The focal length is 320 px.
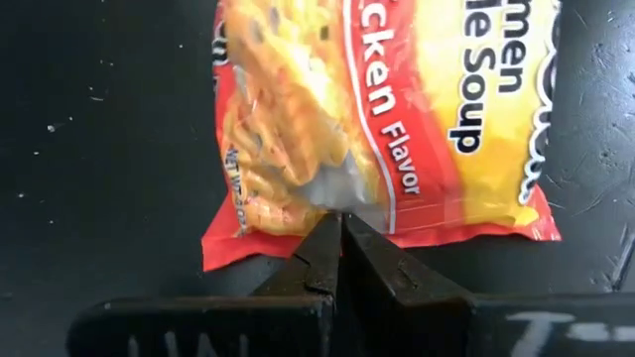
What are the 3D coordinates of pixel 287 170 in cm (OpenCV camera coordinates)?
(-0.8, -0.2, 9.8)

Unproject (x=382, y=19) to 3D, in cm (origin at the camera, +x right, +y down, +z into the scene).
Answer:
(1.8, -4.2, 8.6)

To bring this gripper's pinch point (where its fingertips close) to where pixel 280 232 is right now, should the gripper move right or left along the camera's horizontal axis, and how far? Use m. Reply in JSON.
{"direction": "left", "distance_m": 0.022}

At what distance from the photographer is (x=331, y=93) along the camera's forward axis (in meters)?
0.091

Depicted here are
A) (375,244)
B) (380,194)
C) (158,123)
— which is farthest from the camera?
(158,123)

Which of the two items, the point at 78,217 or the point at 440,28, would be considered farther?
the point at 78,217

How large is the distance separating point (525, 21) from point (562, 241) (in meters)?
0.079

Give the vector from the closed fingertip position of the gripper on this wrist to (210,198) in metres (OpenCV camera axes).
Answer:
(-0.049, -0.010, 0.010)

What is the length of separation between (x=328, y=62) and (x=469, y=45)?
0.038 metres

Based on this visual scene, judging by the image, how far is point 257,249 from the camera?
0.370 feet

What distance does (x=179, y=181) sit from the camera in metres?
0.122

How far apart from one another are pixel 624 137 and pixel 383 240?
117 millimetres

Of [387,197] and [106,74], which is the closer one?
[387,197]

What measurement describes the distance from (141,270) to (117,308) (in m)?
0.090

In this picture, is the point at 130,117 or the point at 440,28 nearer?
the point at 440,28

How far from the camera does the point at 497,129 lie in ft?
0.307

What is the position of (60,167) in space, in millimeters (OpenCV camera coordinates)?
(-99, -3, 124)

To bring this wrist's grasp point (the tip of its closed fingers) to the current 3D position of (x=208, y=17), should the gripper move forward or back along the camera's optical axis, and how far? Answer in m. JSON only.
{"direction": "forward", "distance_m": 0.033}

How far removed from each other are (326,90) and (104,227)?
95 millimetres

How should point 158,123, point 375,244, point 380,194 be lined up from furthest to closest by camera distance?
1. point 158,123
2. point 380,194
3. point 375,244

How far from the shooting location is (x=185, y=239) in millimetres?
116

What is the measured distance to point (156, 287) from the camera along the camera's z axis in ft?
0.367

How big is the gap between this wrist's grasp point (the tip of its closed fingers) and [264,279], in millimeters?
33

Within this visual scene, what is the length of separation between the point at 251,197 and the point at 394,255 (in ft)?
0.160

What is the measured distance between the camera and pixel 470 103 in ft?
0.300

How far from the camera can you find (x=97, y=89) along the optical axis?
13.3 cm

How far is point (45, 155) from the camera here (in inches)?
4.95
